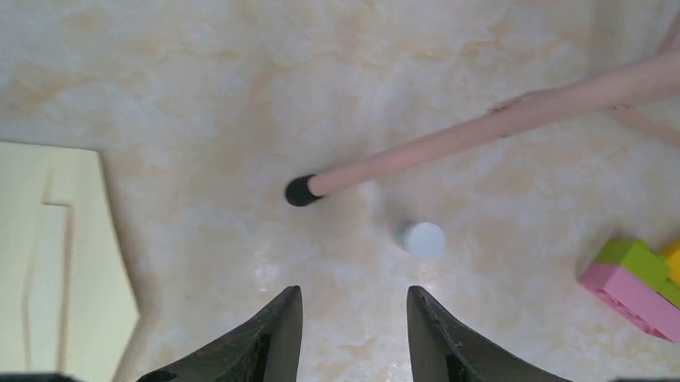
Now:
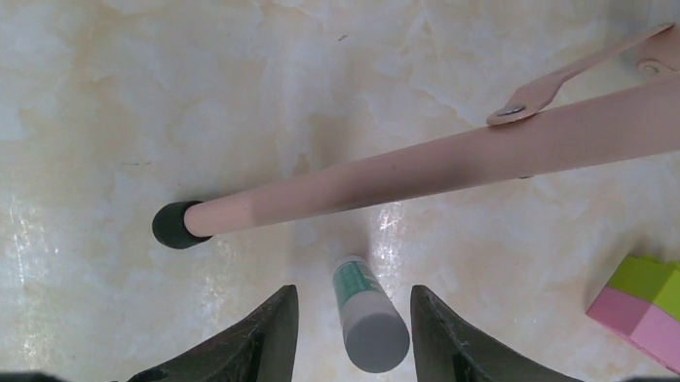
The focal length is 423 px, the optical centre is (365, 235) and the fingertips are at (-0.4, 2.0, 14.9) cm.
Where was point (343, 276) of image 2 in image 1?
[400, 238]
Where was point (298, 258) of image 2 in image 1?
[371, 222]
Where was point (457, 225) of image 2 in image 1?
[481, 208]
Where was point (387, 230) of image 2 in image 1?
[432, 207]
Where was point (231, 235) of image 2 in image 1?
[331, 200]
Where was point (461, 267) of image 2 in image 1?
[483, 238]
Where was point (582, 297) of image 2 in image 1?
[574, 269]
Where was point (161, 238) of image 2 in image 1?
[289, 199]
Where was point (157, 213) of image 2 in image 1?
[287, 184]
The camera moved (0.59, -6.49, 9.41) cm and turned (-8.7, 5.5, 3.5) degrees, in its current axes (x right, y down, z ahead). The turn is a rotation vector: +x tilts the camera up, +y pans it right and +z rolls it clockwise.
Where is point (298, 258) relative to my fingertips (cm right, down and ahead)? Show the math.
Same point in image 1: (371, 222)
Lens distortion: small
Corrected for the turn = (371, 222) rotated by (8.7, -5.5, -3.5) degrees = (327, 158)
Disparity in y = 158 - 258 = -100 px
Pixels from centre = 158 - 235 = -77 px
Depth = (focal length × move down - pixels from centre × move ahead) / disparity = (423 × (-6.49) - (-77) × 9.41) / (-100) = (-2745.27 - (-724.57)) / (-100) = -2020.7 / (-100) = 20.2 cm
Right of the camera = (x - centre x) × depth / focal length = (298 - 365) × 20.2 / 423 = -3.2 cm
Down from the camera = (y - centre y) × depth / focal length = (258 - 235) × 20.2 / 423 = 1.1 cm
Offset = (right, down, depth) - fingertips = (-3.2, 1.1, 20.2) - (-0.4, 2.0, 14.9) = (-2.8, -0.9, 5.3) cm
Between the fingers? no
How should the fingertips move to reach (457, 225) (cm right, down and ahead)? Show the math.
Same point in image 1: (481, 208)
Lens distortion: small
Corrected for the turn = (481, 208) rotated by (8.7, -5.5, -3.5) degrees = (437, 138)
Disparity in y = 138 - 225 = -87 px
Pixels from centre = 138 - 235 = -97 px
Depth = (focal length × move down - pixels from centre × move ahead) / disparity = (423 × (-6.49) - (-97) × 9.41) / (-87) = (-2745.27 - (-912.77)) / (-87) = -1832.5 / (-87) = 21.1 cm
Right of the camera = (x - centre x) × depth / focal length = (457 - 365) × 21.1 / 423 = 4.6 cm
Down from the camera = (y - centre y) × depth / focal length = (225 - 235) × 21.1 / 423 = -0.5 cm
Offset = (right, down, depth) - fingertips = (4.6, -0.5, 21.1) - (-0.4, 2.0, 14.9) = (5.0, -2.5, 6.2) cm
Between the fingers? no
